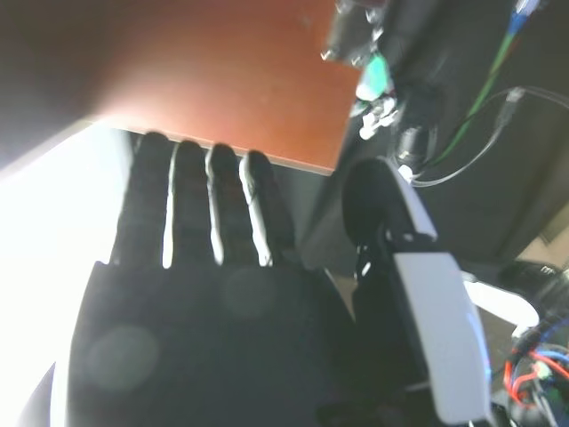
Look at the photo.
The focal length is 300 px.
For the point at (541,410) versus the point at (519,286), closer to the camera is the point at (541,410).
In camera coordinates, the point at (413,114) has a depth of 38.5 centimetres.
The point at (529,390) appears at a camera distance of 30.2 centimetres.
